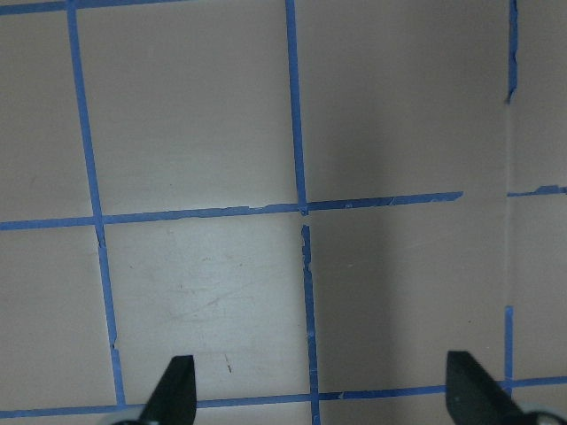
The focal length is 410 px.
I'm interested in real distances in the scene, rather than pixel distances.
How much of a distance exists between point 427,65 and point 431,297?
0.882 feet

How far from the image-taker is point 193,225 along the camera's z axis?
0.481m

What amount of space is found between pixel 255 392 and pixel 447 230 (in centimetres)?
30.6

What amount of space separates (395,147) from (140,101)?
0.293 metres

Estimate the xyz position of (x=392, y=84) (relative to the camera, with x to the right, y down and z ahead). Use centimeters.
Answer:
(12.0, -14.5, 46.0)

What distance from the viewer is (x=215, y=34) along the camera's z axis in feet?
1.483

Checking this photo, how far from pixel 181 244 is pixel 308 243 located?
0.150 meters

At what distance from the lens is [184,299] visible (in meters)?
0.494

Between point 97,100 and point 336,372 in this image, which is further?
point 336,372

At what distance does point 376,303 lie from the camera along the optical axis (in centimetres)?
49.5

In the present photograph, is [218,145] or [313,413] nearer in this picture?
[218,145]

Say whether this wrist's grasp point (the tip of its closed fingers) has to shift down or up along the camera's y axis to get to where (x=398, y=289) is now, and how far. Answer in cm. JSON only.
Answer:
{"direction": "down", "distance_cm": 3.3}

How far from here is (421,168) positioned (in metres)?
0.473

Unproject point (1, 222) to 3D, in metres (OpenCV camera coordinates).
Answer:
(-0.334, 0.010, 0.480)

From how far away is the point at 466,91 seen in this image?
1.513 feet

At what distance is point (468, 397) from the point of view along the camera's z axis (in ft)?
0.417

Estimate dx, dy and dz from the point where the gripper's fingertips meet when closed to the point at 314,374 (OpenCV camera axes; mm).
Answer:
(22, 141, 347)

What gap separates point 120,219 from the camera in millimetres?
480

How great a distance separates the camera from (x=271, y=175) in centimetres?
47.4

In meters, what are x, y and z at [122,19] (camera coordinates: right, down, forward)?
(-0.179, -0.214, 0.450)

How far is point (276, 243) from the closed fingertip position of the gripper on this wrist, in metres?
0.326

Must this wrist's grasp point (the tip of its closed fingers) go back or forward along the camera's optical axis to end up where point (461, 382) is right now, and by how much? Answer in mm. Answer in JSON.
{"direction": "back", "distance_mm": 28}

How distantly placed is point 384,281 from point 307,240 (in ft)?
0.341

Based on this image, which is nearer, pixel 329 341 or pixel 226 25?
pixel 226 25

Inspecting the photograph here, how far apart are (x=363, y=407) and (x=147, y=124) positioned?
430mm
